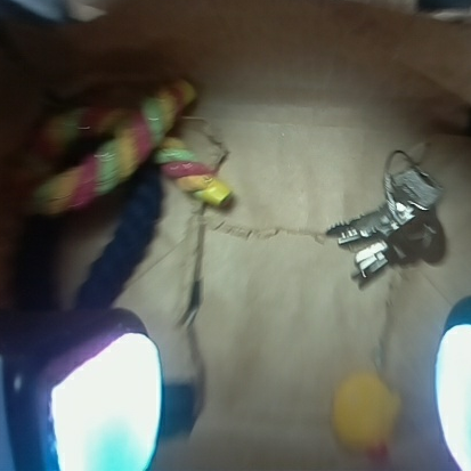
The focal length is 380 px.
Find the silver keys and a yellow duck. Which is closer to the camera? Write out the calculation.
Silver keys: at (389, 224), depth: about 20.2 cm
Yellow duck: at (365, 407), depth: about 16.5 cm
Depths: 16.5 < 20.2
Closer to the camera: yellow duck
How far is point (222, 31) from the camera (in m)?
0.18
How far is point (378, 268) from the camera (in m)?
0.20
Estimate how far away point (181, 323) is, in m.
0.18
